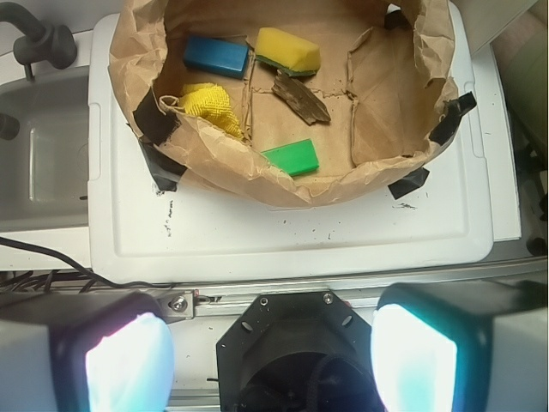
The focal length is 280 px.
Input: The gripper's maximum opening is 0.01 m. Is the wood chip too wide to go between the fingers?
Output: yes
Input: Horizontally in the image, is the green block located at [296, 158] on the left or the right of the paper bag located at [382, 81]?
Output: left
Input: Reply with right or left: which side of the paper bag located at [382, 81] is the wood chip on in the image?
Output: left
